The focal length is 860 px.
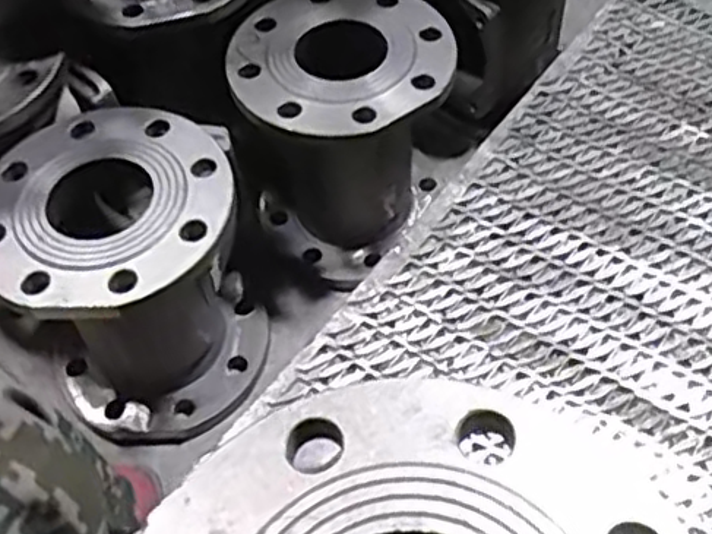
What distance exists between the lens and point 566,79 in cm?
70.6

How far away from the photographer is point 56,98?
70.0cm

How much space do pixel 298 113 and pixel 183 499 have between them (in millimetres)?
430

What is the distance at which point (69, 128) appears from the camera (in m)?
0.70

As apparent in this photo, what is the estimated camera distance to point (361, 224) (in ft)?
2.79

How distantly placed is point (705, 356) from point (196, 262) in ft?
1.17

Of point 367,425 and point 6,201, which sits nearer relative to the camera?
point 367,425

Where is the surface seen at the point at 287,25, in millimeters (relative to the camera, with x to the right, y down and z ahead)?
(-60, -211, 742)

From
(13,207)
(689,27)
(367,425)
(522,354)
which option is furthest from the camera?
(689,27)

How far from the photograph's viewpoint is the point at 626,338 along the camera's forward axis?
58.1 cm

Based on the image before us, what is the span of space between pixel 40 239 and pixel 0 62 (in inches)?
7.27

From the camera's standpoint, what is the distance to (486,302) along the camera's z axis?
0.60m

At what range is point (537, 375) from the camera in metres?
0.57

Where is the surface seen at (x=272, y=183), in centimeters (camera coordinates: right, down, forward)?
(-8.9, -8.9, 91.5)

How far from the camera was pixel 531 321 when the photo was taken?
594 millimetres

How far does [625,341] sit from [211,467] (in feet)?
1.17

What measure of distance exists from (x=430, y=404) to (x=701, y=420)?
0.989ft

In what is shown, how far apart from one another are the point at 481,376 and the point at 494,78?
393mm

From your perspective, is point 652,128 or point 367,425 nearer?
point 367,425

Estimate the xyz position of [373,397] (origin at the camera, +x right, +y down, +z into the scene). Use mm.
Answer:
(7, 48, 322)

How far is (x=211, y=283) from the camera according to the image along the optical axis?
0.72 m

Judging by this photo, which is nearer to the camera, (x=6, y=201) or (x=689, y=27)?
(x=6, y=201)

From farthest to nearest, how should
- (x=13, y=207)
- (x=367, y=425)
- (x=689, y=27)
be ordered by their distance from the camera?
(x=689, y=27) > (x=13, y=207) > (x=367, y=425)
